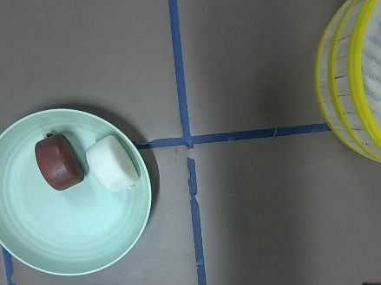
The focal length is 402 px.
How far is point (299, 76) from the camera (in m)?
0.475
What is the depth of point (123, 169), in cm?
44.7
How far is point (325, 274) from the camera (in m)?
0.506
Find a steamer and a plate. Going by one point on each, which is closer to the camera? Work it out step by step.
Steamer: pixel (339, 100), depth ≈ 39.6 cm
Plate: pixel (71, 237), depth ≈ 49.6 cm
Depths: 39.6 < 49.6
Closer to the camera: steamer
